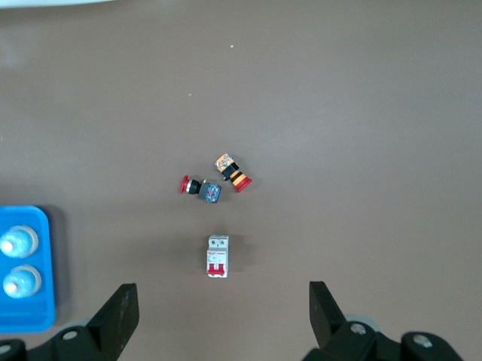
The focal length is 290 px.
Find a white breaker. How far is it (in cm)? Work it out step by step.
Position in the image: (216, 266)
Endpoints: (217, 277), (218, 235)
Size in the image = √((218 - 217)² + (277 - 235)²) = 42 px
Real size ≈ 7.9 cm
Distance from the camera = focal length · real size / size in the image = 290 · 7.9 / 42 = 54.5 cm
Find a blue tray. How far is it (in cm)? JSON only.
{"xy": [31, 313], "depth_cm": 62.0}
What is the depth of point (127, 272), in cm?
61.6
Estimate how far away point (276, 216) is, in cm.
59.9
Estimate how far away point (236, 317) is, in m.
0.616
